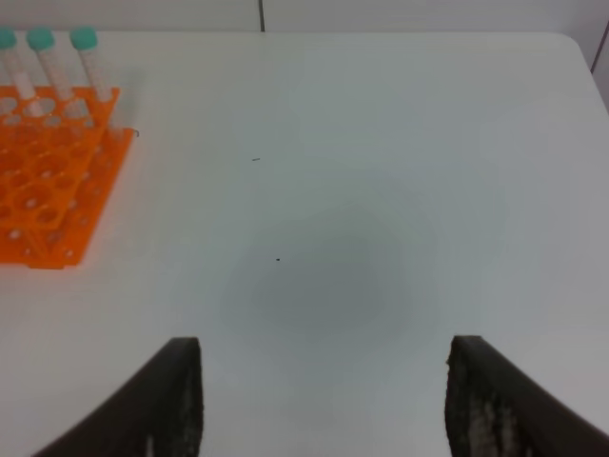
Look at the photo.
**Compared with panning left, does panning the camera right carry less or more chance of the teal-green cap located at (83, 37) blocking the middle of the view? Return JSON.**
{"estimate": "less"}

**Would someone who claims the test tube rack located at (60, 161) lies right of the image centre be mistaken? Return JSON.**
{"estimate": "yes"}

